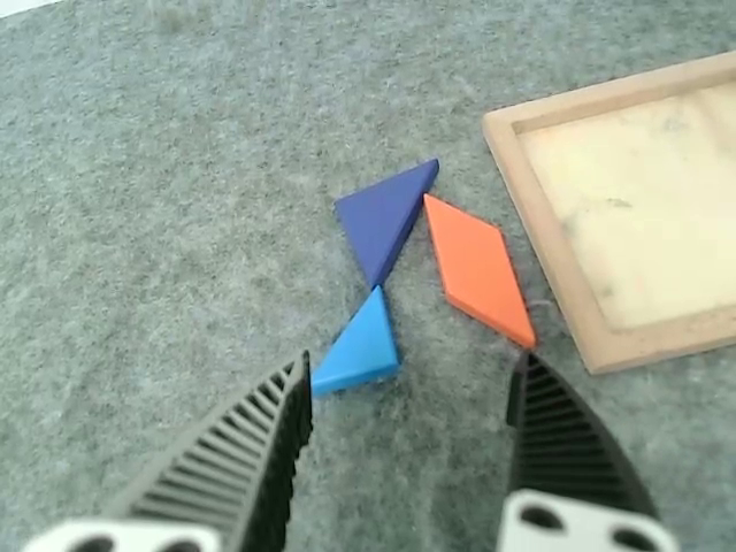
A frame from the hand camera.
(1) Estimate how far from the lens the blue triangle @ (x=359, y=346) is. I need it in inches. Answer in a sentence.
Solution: Relative to the camera, the blue triangle @ (x=359, y=346) sits at a depth of 7 inches.
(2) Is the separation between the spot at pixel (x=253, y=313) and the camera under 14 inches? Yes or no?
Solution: Yes.
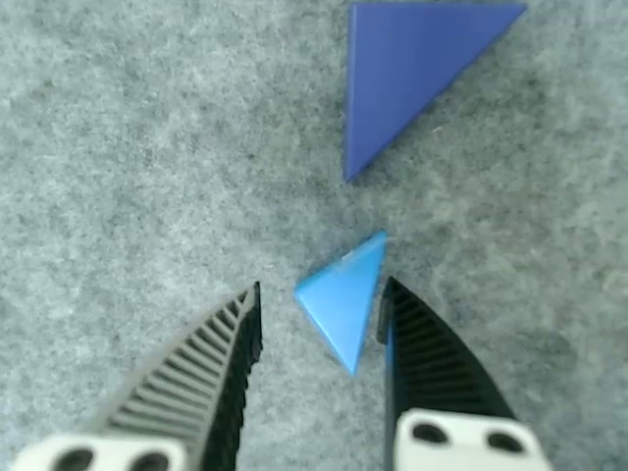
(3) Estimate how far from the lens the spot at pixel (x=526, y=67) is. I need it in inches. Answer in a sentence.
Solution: Relative to the camera, the spot at pixel (x=526, y=67) sits at a depth of 5 inches.
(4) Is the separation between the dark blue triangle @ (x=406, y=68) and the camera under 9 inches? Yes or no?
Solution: Yes.
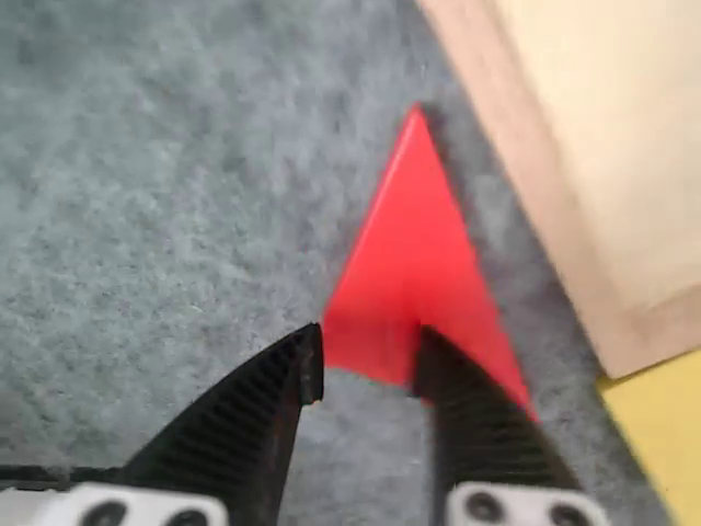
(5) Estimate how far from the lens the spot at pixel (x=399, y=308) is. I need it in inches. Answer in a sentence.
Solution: Relative to the camera, the spot at pixel (x=399, y=308) sits at a depth of 5 inches.
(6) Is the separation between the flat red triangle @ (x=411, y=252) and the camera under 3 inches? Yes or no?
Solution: No.
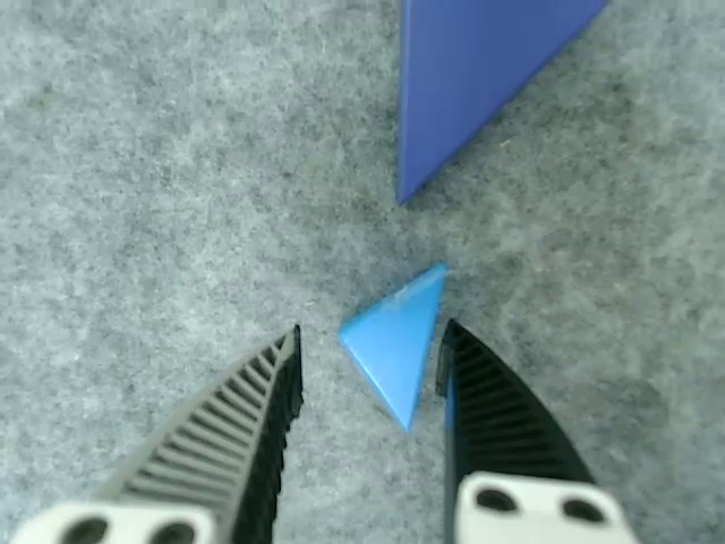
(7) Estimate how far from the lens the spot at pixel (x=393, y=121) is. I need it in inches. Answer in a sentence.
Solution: Relative to the camera, the spot at pixel (x=393, y=121) sits at a depth of 5 inches.
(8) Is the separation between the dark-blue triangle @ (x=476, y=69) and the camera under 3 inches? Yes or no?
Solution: No.
